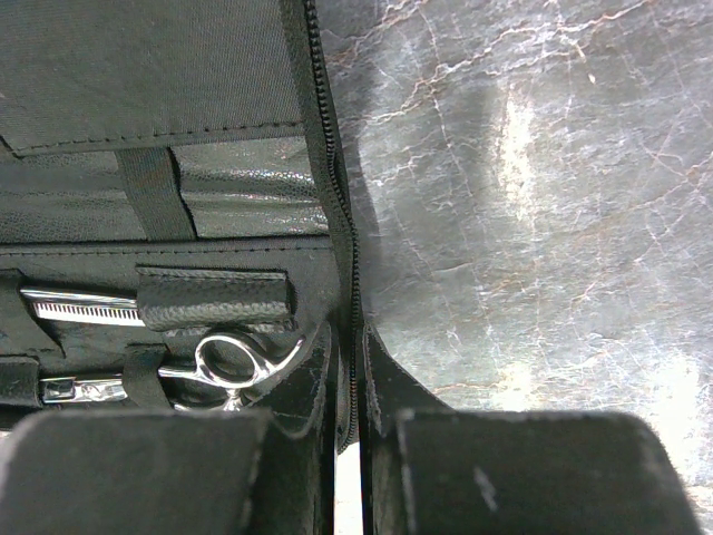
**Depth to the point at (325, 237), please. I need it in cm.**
About 13.5cm.

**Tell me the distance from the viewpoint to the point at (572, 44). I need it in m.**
About 0.104m.

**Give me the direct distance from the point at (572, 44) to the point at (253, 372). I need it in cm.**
About 14.1cm.

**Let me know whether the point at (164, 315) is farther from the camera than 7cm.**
Yes.

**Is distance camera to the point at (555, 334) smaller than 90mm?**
No.

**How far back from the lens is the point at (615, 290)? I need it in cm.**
About 13.1cm.

